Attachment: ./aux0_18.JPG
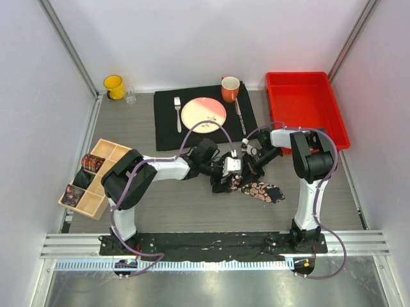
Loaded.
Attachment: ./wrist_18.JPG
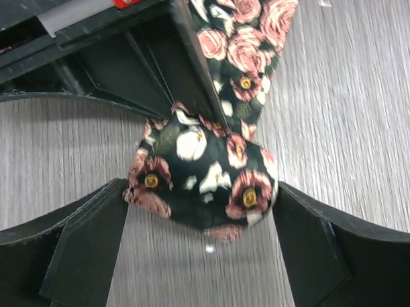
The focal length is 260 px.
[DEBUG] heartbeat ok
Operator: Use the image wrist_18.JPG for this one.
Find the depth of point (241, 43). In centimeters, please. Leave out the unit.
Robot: 17.3
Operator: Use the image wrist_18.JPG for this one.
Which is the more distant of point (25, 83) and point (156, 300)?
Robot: point (156, 300)
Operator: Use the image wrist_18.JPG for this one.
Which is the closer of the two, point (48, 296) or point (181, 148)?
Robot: point (48, 296)
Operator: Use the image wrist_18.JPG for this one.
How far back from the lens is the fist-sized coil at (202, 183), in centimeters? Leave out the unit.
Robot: 12.4
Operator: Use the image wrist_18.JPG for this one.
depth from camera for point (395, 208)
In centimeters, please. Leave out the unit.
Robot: 16.6
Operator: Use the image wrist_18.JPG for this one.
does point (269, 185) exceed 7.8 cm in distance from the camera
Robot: yes
